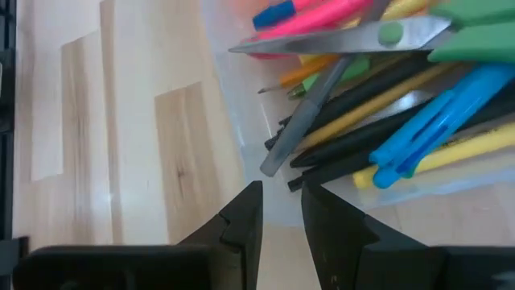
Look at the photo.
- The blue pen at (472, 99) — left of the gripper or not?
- no
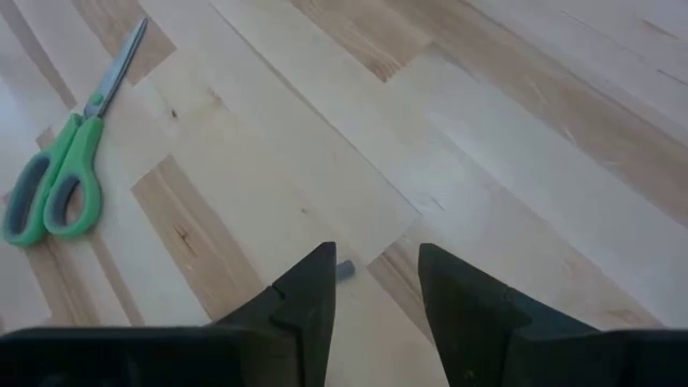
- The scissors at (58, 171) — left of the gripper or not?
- yes
